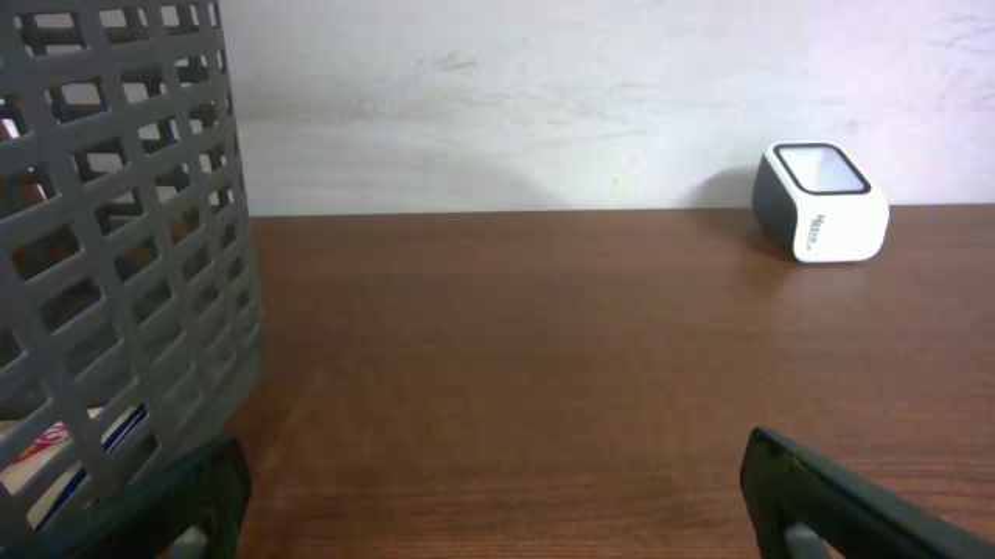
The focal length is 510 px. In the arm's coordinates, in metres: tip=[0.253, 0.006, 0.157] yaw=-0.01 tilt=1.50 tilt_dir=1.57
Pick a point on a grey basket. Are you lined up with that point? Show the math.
Grey basket: pixel (143, 227)
Where the gripper would land, going straight down: below the image
Error right in the image ≈ -0.153 m
Error up in the image ≈ 0.132 m
Image right, in the arm's axes = (cos(yaw), sin(yaw)) = (cos(-0.01), sin(-0.01)) = (1.000, -0.010)
Image up, in the arm's axes = (-sin(yaw), cos(yaw)) = (0.010, 1.000)
Move = error right · image right + error up · image up = -0.153 · (1.000, -0.010) + 0.132 · (0.010, 1.000) = (-0.152, 0.134) m
Goal = tip + move = (0.253, 0.006) + (-0.152, 0.134) = (0.101, 0.140) m
Distance to move = √((-0.152)² + 0.134²) = 0.203 m
Lined up (within 0.02 m)? 0.203 ≥ 0.02, so no
